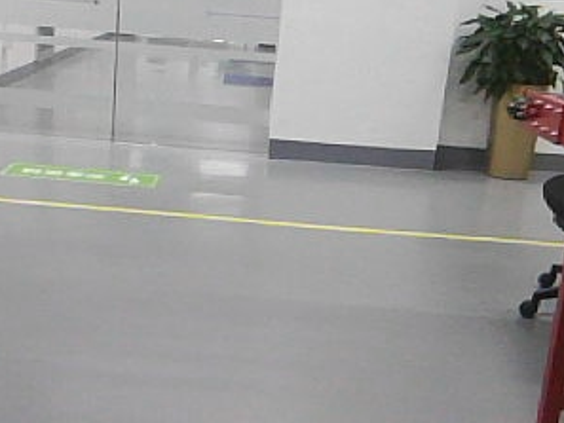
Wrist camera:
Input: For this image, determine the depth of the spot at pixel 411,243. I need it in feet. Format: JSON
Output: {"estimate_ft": 12.6}
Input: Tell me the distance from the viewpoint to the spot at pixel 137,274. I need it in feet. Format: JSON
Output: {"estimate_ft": 10.3}
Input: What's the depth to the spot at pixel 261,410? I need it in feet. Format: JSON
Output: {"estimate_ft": 7.3}
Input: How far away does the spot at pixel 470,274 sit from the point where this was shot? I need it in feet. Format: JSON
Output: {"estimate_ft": 11.5}
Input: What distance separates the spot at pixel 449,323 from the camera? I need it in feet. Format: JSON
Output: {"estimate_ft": 9.7}
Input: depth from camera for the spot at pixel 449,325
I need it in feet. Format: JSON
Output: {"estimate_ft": 9.7}
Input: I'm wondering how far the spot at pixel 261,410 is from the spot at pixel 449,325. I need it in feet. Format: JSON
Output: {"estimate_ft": 3.0}
